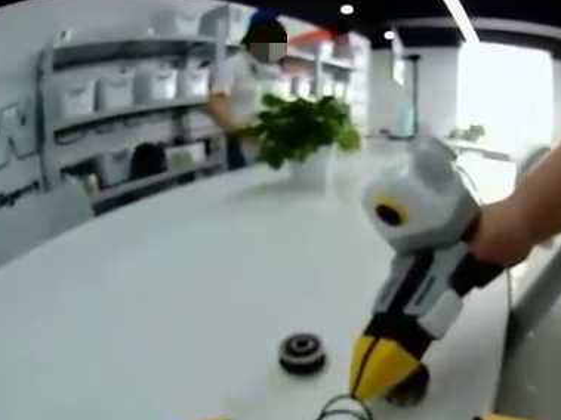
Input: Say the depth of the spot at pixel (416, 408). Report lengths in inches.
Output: 7 in.
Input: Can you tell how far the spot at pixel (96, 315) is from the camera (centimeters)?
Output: 39 cm.
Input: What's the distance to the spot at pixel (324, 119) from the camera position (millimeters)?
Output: 874 mm.
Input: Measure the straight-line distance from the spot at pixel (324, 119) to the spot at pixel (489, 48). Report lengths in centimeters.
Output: 501 cm.
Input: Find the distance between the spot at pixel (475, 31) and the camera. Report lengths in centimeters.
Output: 394 cm.
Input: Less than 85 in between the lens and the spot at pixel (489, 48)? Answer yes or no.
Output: No.
